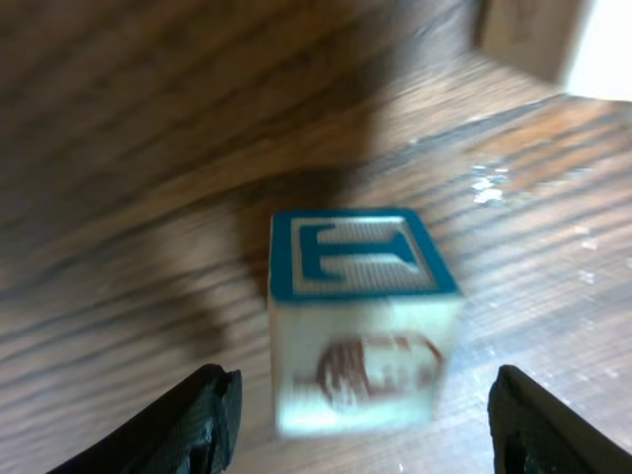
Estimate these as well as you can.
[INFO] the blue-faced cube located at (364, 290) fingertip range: 3.8 cm
